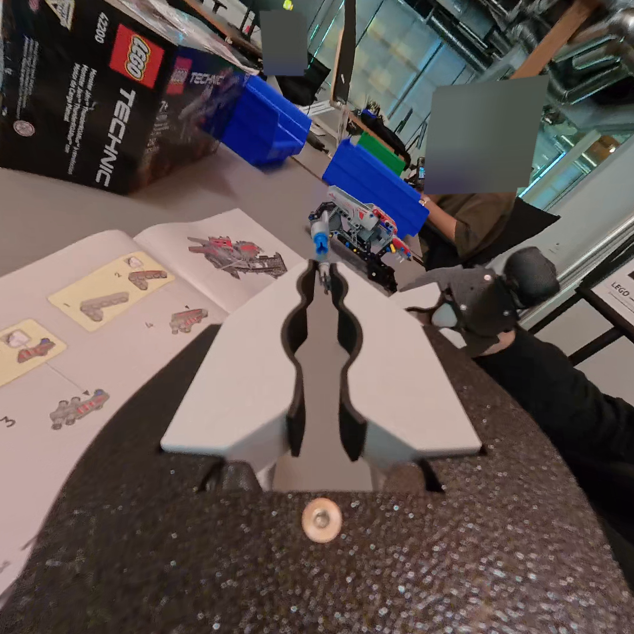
### From where this photo was taken, how far away is pixel (x=39, y=282)? Use millimetres. Leave out the unit.
196

### Does pixel (x=560, y=99) lie farther from the camera than pixel (x=164, y=401)? Answer yes or no.
Yes

### Is pixel (x=479, y=250) in excess of 2000 millimetres from the lens? Answer yes or no.
No

